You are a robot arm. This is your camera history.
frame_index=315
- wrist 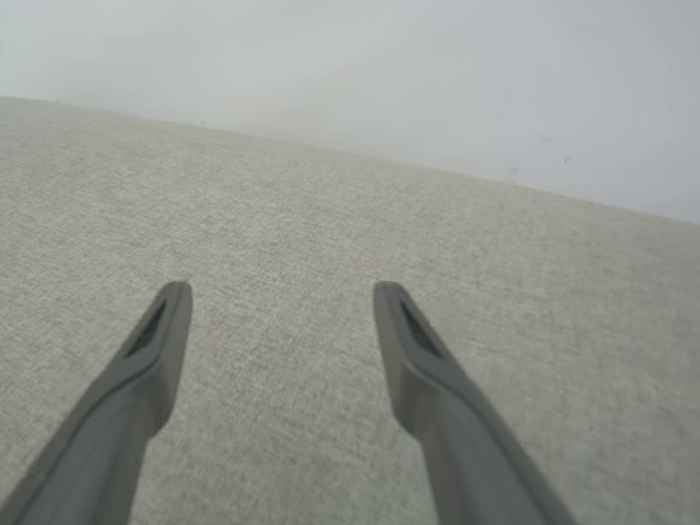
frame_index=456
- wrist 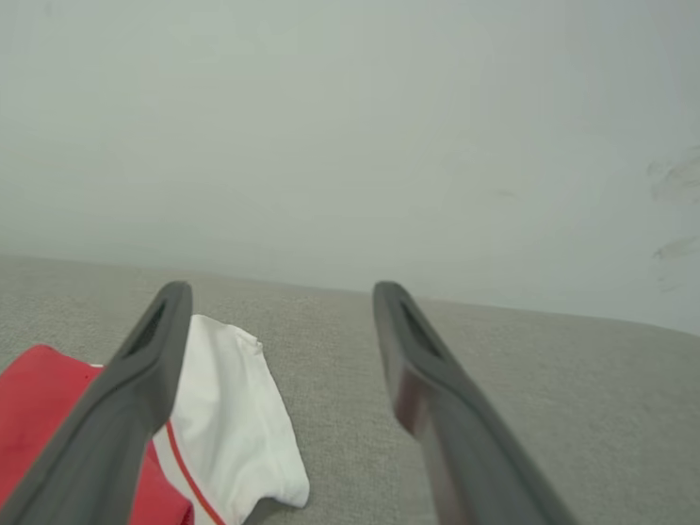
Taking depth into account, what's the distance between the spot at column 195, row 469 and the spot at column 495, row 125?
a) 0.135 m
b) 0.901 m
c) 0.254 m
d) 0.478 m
d
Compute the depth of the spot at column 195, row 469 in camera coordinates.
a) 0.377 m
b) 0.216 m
b
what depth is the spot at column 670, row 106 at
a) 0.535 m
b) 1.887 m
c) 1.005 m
a
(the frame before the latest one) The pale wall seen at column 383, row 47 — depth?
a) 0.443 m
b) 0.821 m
a
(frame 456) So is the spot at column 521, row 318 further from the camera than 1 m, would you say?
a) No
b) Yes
a
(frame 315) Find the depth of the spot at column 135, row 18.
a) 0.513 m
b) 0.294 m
a
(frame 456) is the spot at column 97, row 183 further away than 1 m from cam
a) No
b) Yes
a
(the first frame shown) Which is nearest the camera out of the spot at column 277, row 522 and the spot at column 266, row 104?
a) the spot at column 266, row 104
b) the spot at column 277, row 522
b
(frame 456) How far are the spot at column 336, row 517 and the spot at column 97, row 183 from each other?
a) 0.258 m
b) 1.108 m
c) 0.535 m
c
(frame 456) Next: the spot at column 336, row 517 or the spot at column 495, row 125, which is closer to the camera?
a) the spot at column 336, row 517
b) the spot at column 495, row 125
a
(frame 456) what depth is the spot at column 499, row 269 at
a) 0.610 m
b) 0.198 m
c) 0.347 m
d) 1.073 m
a
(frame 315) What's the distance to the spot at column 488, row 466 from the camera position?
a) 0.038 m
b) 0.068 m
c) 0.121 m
b
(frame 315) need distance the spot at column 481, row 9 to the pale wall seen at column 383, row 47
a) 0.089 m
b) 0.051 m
a
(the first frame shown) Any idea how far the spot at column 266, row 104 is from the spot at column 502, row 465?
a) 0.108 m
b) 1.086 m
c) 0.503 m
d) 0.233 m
c
